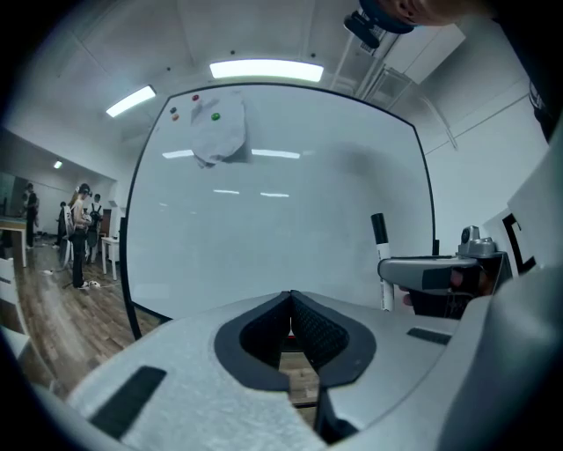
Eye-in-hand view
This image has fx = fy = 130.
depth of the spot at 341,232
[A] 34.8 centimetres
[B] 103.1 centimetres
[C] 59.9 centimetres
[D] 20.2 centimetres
[A]
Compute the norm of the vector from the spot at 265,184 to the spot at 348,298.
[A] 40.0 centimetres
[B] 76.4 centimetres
[A]
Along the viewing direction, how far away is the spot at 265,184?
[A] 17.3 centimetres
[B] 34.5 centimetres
[B]
